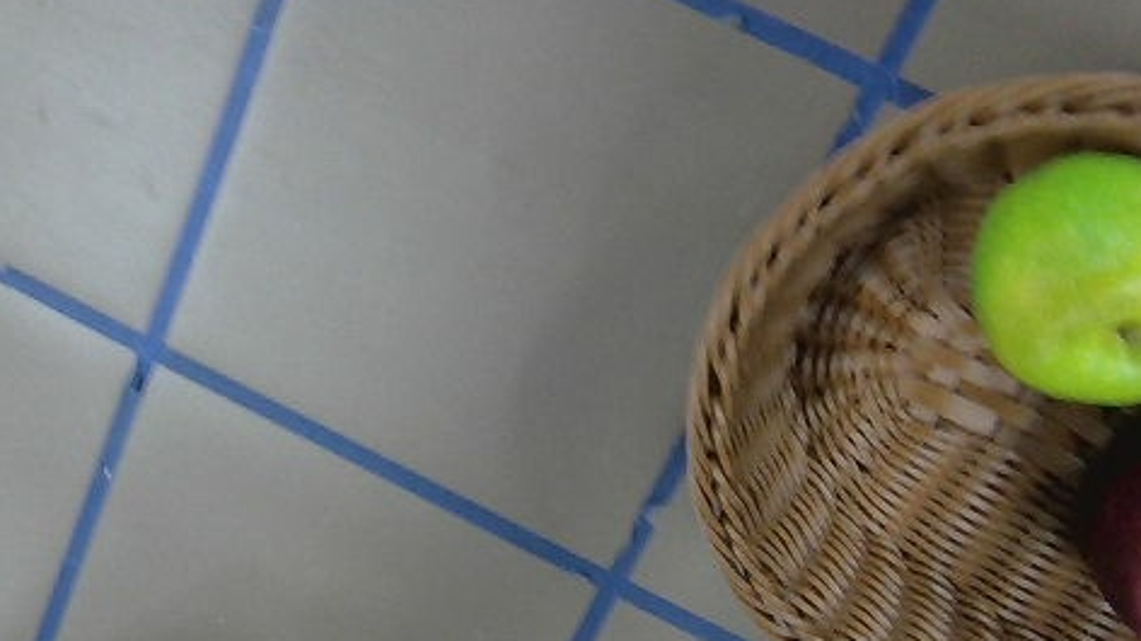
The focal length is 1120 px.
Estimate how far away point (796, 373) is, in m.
0.457
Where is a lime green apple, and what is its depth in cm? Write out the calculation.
Position in the image: (1113, 286)
Edge pixels: (1113, 153), (1113, 405)
Size in pixels = 405 - 153 = 252 px
Physical size ≈ 8.3 cm
Depth = focal length × physical size / size in pixels = 1120 × 8.3 / 252 = 36.9 cm
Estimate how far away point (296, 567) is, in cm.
54.0
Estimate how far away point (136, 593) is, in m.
0.562
